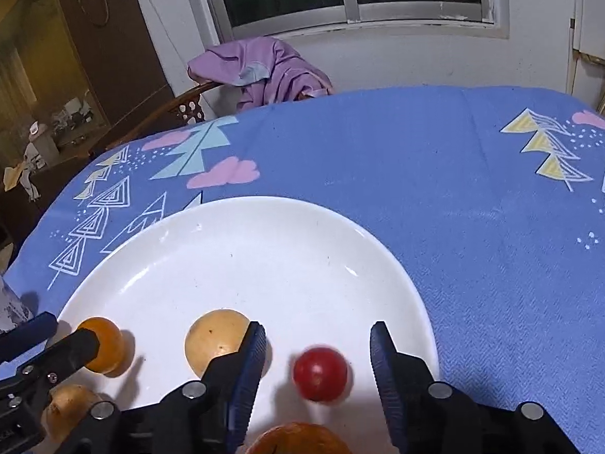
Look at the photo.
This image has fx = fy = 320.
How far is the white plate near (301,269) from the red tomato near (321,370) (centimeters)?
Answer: 7.5 cm.
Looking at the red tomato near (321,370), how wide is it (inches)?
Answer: 1.0 in.
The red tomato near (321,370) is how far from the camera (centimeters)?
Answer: 14.0 cm.
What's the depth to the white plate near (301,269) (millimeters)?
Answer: 200 mm.
